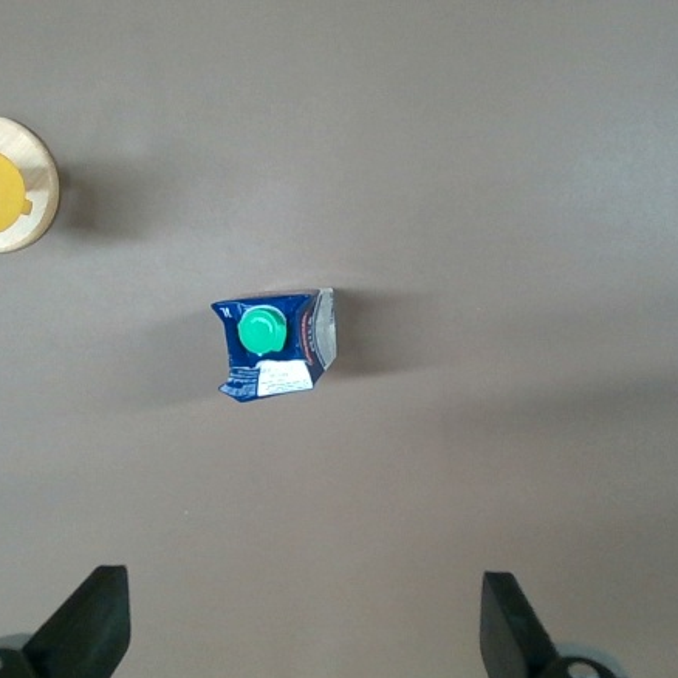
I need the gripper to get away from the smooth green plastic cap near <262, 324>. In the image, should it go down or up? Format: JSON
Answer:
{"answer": "down"}
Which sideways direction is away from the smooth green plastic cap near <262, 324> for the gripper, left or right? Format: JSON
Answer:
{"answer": "right"}
